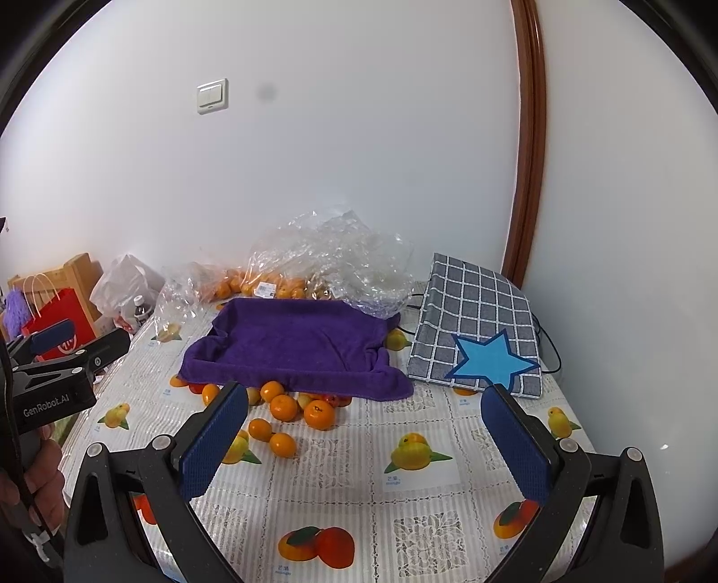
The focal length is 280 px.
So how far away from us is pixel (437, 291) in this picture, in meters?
Pixel (437, 291) sits about 0.552 meters away.

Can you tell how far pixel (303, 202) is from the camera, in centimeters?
Its depth is about 63.9 centimeters.

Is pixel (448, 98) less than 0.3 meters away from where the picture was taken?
nope

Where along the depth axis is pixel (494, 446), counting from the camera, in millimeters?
Looks like 316 millimeters.

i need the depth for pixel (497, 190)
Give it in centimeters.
62.3 centimeters or so.

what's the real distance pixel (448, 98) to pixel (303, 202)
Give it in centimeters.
My estimate is 44.7 centimeters.

